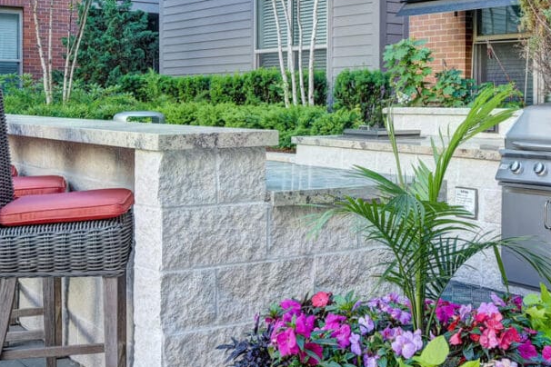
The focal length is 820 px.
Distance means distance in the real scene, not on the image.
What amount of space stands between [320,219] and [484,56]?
6.42 m

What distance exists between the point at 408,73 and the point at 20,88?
772 cm

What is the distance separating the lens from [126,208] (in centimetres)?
317

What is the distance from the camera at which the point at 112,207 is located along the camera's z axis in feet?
10.2

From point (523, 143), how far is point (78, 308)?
297 cm

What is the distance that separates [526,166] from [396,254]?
2.90 m

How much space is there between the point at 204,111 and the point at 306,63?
6.08ft

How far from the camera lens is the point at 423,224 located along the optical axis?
264 centimetres

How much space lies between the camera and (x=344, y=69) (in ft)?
33.3

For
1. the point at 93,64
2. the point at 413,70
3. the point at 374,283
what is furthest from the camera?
the point at 93,64

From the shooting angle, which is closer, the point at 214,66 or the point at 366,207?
the point at 366,207

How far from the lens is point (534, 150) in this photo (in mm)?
5291

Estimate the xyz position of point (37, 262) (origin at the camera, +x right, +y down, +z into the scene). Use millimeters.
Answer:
(-858, 278, 3132)

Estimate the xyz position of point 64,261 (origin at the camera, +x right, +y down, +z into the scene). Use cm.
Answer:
(-76, 28, 313)

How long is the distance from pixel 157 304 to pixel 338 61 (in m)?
7.71

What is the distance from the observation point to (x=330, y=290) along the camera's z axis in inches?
134

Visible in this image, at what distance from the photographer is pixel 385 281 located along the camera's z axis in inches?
116

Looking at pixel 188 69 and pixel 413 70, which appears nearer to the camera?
pixel 413 70

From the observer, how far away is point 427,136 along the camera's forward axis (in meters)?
7.25

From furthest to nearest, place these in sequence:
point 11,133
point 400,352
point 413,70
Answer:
point 413,70 → point 11,133 → point 400,352

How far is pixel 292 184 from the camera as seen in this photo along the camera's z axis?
3.33 meters

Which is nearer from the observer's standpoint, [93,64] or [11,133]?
[11,133]

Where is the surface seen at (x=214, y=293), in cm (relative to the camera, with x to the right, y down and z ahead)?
(-22, 40, 308)
